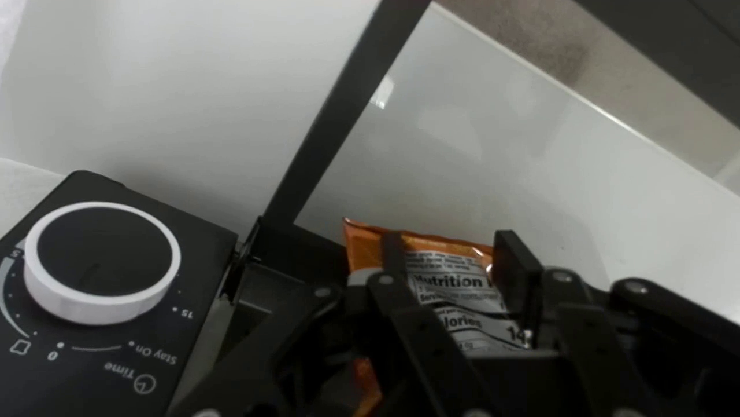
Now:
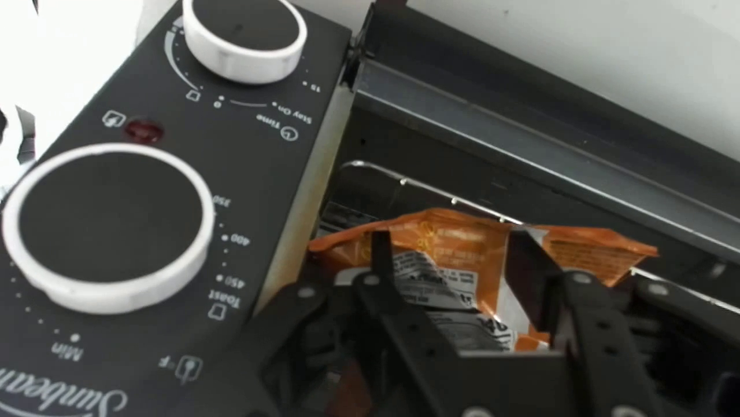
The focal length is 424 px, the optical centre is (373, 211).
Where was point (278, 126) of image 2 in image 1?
[132, 375]
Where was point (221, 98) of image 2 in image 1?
[59, 346]
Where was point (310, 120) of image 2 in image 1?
[174, 360]
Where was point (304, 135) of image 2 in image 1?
[165, 380]
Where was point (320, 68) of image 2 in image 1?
[195, 285]
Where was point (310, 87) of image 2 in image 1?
[180, 313]
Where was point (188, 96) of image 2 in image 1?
[13, 349]
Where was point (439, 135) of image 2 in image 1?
hidden
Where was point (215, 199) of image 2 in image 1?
out of view
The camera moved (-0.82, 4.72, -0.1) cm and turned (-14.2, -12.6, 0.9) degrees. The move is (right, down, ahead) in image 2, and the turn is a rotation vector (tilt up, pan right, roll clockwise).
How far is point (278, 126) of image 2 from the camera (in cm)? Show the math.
Same point in image 1: (132, 375)
Lens distortion: small
With the camera's turn undone = (132, 375) rotated by (14.2, 12.6, -0.9) degrees = (255, 256)
Parallax in y = 256 - 126 = 130 px
Pixels from centre = 256 - 211 = 45 px
Depth = (focal length × move down - pixels from centre × move ahead) / parallax = (424 × 4.72 - 45 × (-0.1)) / 130 = (2001.28 - (-4.5)) / 130 = 2005.78 / 130 = 15.4 cm
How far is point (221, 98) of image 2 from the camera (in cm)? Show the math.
Same point in image 1: (59, 346)
Lens distortion: small
With the camera's turn undone = (59, 346) rotated by (14.2, 12.6, -0.9) degrees = (196, 231)
Parallax in y = 231 - 98 = 133 px
Pixels from centre = 231 - 211 = 20 px
Depth = (focal length × move down - pixels from centre × move ahead) / parallax = (424 × 4.72 - 20 × (-0.1)) / 133 = (2001.28 - (-2)) / 133 = 2003.28 / 133 = 15.1 cm
